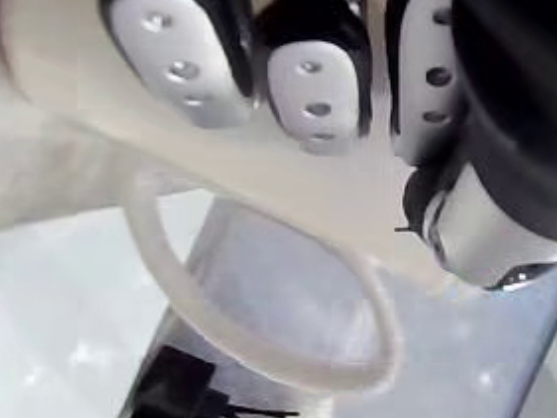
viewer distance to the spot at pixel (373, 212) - 15.3 centimetres
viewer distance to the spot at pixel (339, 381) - 22.8 centimetres
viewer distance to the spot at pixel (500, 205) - 8.4 centimetres
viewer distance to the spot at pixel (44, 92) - 19.6 centimetres
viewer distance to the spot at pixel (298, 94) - 10.5 centimetres
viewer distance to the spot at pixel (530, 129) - 6.8 centimetres
